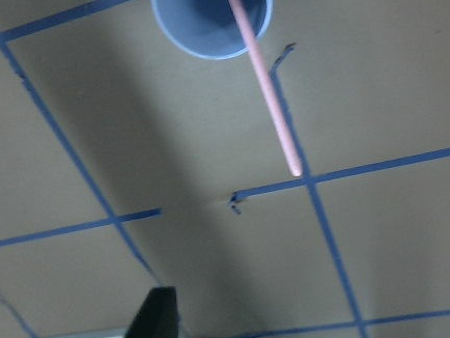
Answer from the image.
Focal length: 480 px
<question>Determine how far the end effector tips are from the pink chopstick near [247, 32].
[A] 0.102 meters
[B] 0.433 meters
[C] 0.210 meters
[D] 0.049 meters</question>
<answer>C</answer>
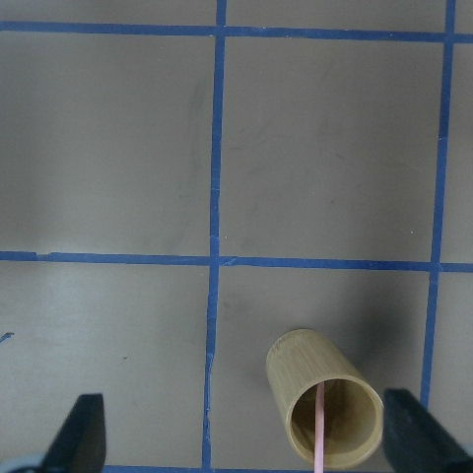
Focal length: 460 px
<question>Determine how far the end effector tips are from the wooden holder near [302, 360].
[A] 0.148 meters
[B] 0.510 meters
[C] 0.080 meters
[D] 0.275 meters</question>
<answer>D</answer>
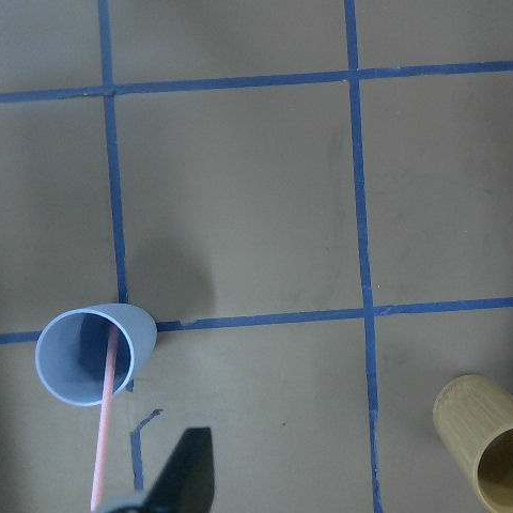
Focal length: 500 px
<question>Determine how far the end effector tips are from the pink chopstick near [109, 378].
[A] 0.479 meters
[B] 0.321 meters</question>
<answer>B</answer>
